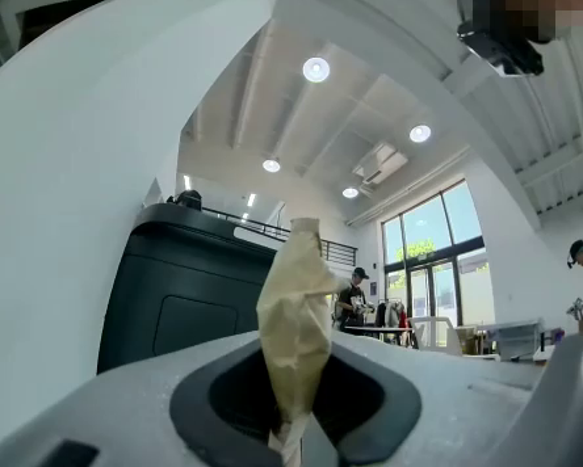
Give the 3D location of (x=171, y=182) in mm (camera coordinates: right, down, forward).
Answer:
(-1712, -721, 2523)

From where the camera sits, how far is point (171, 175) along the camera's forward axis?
245.4 cm

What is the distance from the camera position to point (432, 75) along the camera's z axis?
994 millimetres

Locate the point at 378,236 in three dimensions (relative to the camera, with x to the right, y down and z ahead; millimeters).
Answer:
(2874, 110, 6209)

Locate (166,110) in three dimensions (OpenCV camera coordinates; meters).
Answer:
(-0.226, -0.221, 0.287)

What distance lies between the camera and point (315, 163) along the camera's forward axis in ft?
19.684

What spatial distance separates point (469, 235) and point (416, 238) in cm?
151.0

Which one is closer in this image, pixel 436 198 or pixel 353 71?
pixel 353 71

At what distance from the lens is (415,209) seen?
5431 mm

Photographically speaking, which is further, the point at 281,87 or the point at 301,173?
the point at 301,173

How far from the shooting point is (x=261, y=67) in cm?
375.9

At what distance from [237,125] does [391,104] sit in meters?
4.215

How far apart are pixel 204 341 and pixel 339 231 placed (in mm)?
6767

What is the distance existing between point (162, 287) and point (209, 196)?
559.1 cm

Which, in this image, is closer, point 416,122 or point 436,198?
point 416,122

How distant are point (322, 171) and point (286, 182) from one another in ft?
3.999

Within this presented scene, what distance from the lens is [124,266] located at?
0.334 meters

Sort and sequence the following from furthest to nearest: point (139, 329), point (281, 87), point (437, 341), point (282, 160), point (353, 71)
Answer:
point (282, 160)
point (281, 87)
point (353, 71)
point (437, 341)
point (139, 329)

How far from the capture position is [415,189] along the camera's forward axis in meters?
5.128

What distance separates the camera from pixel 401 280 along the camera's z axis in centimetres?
530.1

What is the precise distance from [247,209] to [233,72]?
145.16 inches

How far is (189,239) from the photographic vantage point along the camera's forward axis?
1.272 ft

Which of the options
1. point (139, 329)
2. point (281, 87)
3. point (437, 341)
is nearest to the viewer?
point (139, 329)
